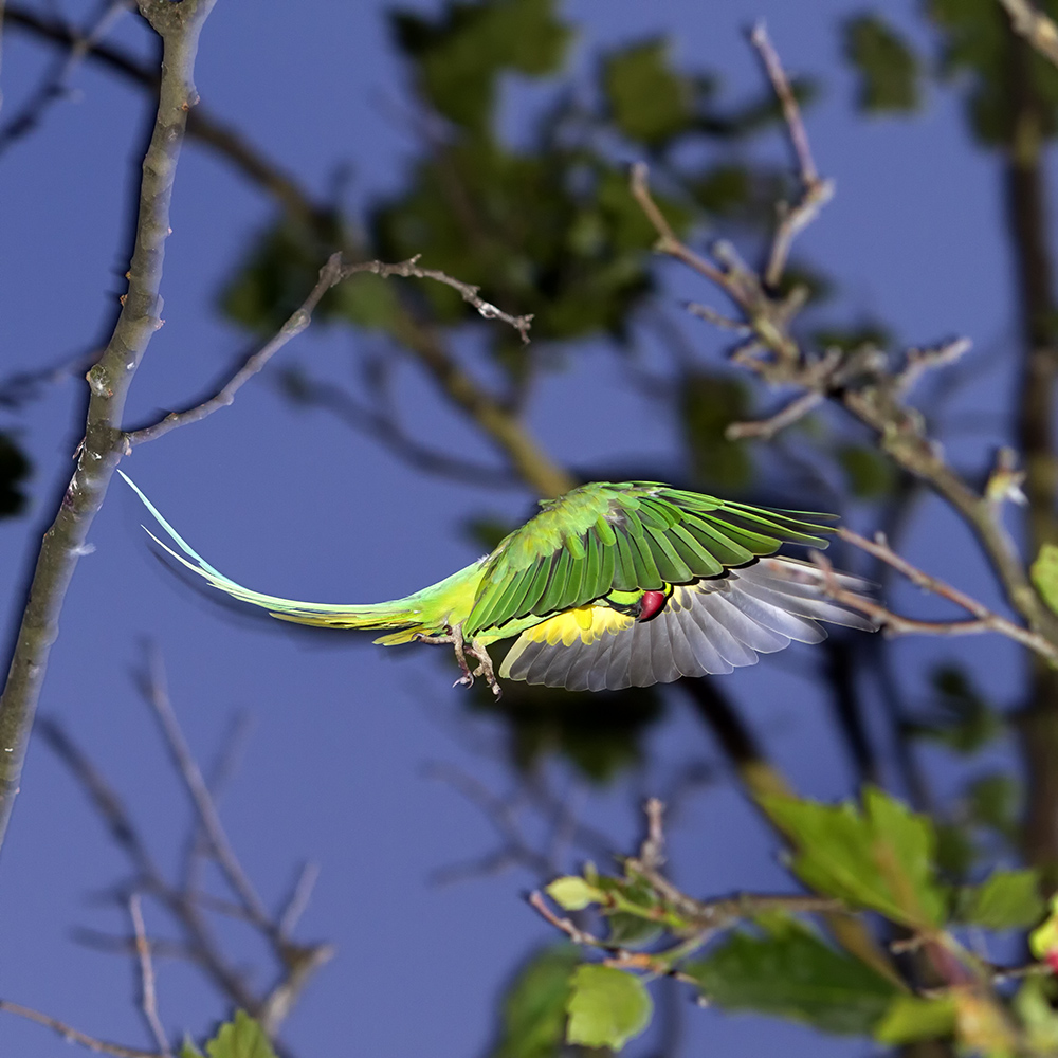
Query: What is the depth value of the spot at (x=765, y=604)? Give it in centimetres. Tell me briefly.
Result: 118.0 cm from the camera.
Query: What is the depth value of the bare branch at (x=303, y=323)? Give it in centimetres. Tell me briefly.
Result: 87.0 cm from the camera.
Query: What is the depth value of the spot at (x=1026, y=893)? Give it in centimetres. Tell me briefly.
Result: 86.0 cm from the camera.
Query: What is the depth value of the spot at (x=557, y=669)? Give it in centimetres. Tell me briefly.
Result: 120.6 cm from the camera.
